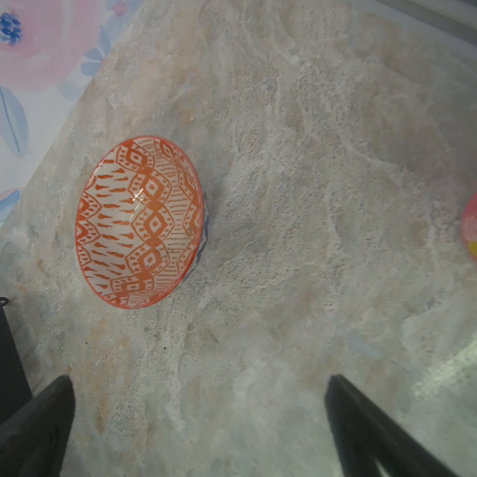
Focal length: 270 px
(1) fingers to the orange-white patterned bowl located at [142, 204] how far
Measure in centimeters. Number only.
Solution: 17.7
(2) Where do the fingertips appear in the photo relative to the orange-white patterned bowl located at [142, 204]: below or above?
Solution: below
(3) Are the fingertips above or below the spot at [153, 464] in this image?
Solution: above
